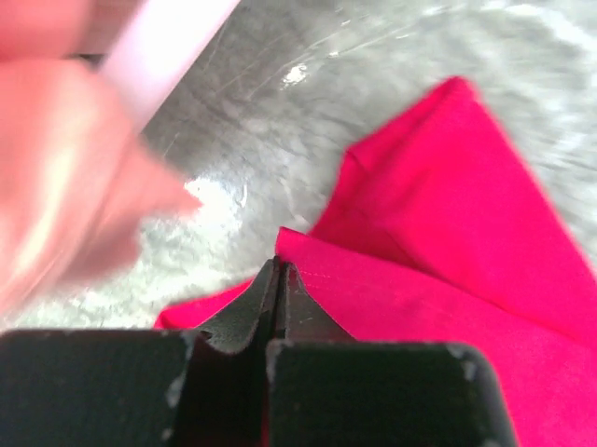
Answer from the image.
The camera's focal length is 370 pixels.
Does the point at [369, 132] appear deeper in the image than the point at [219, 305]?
no
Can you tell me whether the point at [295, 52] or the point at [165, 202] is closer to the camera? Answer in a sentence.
That would be the point at [165, 202].
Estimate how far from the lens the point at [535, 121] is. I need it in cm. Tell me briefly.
Depth: 18cm.
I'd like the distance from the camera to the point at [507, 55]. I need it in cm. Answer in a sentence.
The depth is 17cm.
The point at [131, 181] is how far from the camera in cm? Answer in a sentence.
The camera is 6cm from the point at [131, 181].
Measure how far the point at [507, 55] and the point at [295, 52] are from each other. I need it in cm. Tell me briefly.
Estimated: 10cm.
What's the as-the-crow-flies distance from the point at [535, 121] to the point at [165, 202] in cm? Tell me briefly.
Estimated: 18cm.
